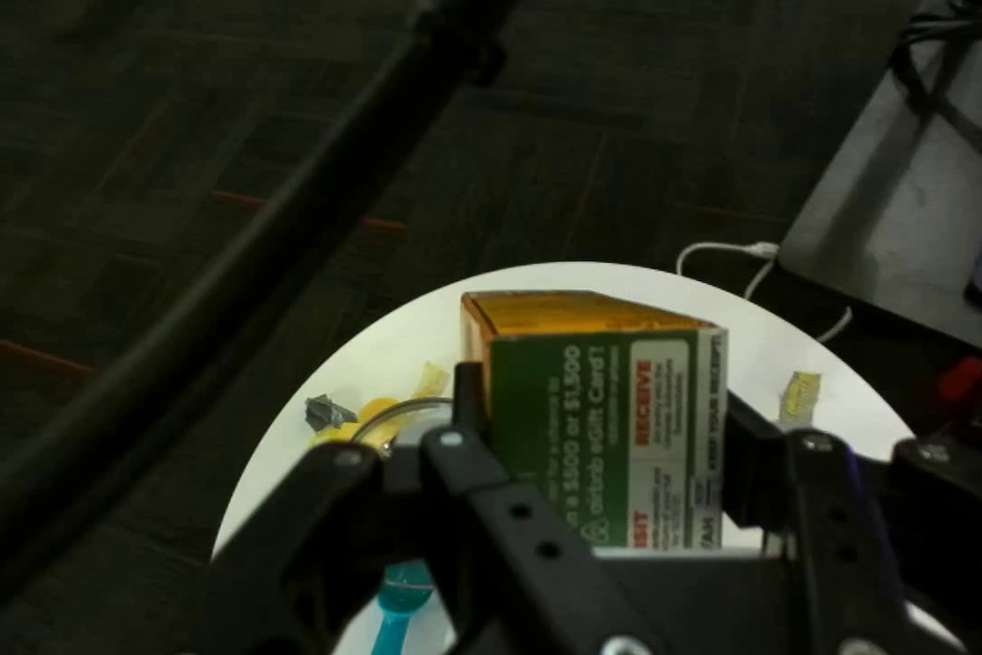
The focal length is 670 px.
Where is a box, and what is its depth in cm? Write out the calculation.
Location: (601, 365)
Endpoints: (491, 421), (724, 421)
Size in the image = 724 - 491 = 233 px
Real size ≈ 4.8 cm
Distance = focal length * real size / size in the image = 670 * 4.8 / 233 = 13.8 cm
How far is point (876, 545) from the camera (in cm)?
9.1
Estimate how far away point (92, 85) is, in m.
2.31
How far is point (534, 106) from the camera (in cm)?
185.4
